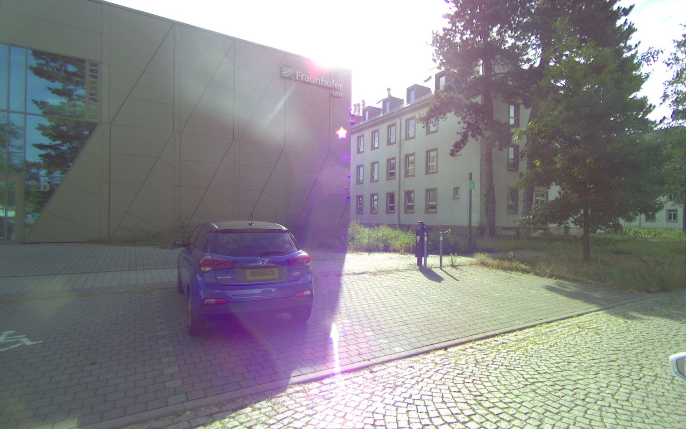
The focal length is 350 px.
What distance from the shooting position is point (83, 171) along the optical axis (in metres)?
14.6

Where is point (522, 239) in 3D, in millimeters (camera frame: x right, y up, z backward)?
(9639, -1189, -19173)

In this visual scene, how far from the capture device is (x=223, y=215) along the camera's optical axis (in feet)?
57.6

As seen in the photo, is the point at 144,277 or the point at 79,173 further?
the point at 79,173

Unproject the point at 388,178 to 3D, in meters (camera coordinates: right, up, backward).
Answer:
(4.57, 3.87, -37.03)

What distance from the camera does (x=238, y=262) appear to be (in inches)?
177

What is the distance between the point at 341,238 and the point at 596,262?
378 inches

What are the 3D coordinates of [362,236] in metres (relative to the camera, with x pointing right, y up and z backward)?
(0.78, -0.83, -15.88)

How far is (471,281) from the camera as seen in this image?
28.0ft

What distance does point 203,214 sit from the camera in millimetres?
17096

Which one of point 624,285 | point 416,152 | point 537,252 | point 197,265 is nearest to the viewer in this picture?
point 197,265

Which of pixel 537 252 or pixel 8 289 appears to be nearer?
pixel 8 289

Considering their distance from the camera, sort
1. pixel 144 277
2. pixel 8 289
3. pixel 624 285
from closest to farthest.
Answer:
1. pixel 8 289
2. pixel 144 277
3. pixel 624 285

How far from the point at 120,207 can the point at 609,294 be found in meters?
17.5

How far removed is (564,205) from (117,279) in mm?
12739

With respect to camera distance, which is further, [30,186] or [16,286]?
[30,186]

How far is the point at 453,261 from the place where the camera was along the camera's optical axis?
11.9 meters

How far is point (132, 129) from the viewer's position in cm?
1554

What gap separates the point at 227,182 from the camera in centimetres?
1765

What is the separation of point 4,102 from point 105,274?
1066cm

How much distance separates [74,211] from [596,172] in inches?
764

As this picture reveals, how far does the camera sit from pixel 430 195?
124 feet

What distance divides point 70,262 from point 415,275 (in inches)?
360
